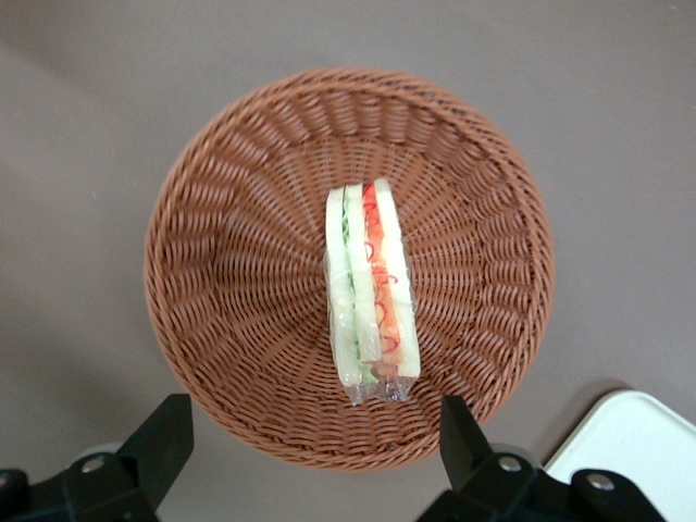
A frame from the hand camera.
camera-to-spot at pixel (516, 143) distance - 0.342 m
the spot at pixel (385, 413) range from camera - 0.343 m
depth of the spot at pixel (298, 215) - 0.335 m
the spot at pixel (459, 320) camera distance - 0.343 m
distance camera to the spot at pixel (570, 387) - 0.369 m
